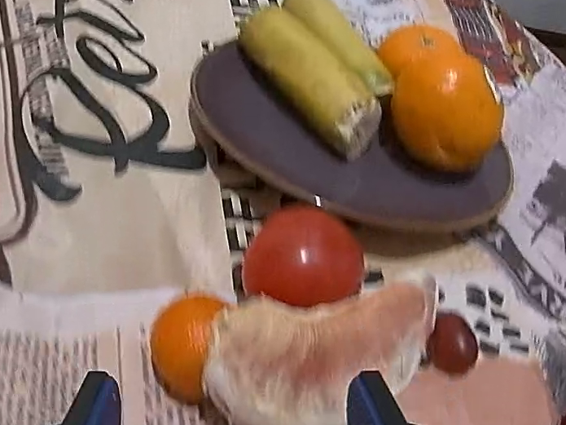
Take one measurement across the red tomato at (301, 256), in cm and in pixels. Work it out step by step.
True span ≈ 4.4 cm
Edge pixels: (250, 244), (364, 271)
Span in the image = √((364 - 250)² + (271 - 244)²) = 117 px
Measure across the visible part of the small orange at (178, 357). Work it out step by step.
True span ≈ 3.7 cm
Edge pixels: (169, 393), (195, 293)
Span in the image = √((195 - 169)² + (393 - 293)²) = 103 px
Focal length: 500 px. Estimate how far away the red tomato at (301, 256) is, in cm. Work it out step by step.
Distance = focal length · true span / span in the image = 500 · 4.4 / 117 = 18.8 cm
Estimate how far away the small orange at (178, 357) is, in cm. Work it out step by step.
Distance = focal length · true span / span in the image = 500 · 3.7 / 103 = 18.0 cm
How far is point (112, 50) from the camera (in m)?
0.309
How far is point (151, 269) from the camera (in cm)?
21.1
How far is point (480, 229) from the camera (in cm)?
24.8
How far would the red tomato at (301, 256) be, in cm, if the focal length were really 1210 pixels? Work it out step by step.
Distance = focal length · true span / span in the image = 1210 · 4.4 / 117 = 45.5 cm
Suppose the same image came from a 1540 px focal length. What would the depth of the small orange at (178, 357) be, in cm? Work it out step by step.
Distance = focal length · true span / span in the image = 1540 · 3.7 / 103 = 55.3 cm
